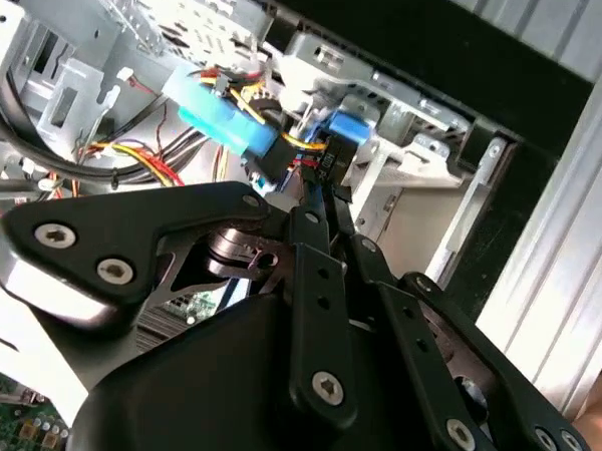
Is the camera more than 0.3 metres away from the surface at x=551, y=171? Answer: no
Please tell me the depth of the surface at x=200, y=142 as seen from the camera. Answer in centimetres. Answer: 25.7
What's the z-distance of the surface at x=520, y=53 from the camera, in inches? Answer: 6.3
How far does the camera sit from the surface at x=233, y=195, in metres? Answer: 0.112
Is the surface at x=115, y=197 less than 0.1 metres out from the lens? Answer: yes
